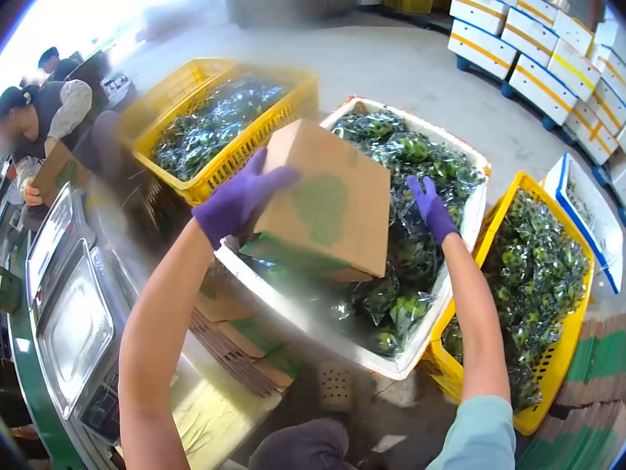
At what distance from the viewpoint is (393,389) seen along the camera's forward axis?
558 mm

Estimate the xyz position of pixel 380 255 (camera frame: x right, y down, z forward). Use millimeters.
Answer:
(96, 28, 332)

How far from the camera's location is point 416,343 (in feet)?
1.125

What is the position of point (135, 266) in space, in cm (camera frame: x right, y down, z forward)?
(-43.3, 7.3, 46.4)

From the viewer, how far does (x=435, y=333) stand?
341 mm

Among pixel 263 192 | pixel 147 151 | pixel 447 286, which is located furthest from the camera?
pixel 147 151

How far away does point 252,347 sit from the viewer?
439 millimetres

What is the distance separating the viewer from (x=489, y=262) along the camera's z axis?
50.4cm

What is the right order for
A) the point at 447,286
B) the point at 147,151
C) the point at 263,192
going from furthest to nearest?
the point at 147,151 → the point at 447,286 → the point at 263,192

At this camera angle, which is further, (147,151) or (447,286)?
(147,151)

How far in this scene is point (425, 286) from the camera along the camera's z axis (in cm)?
44.7

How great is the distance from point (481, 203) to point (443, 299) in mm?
253

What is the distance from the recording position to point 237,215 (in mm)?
267

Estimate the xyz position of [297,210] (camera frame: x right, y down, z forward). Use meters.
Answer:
(-0.018, -0.028, 0.286)

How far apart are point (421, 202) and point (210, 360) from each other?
490mm

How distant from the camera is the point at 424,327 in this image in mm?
348

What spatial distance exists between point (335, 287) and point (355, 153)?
0.232 m

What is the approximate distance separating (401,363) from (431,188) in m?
0.351

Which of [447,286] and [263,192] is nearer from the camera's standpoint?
[263,192]

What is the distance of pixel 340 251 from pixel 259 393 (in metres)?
0.312

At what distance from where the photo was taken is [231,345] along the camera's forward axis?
417mm

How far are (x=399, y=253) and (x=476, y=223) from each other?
199mm
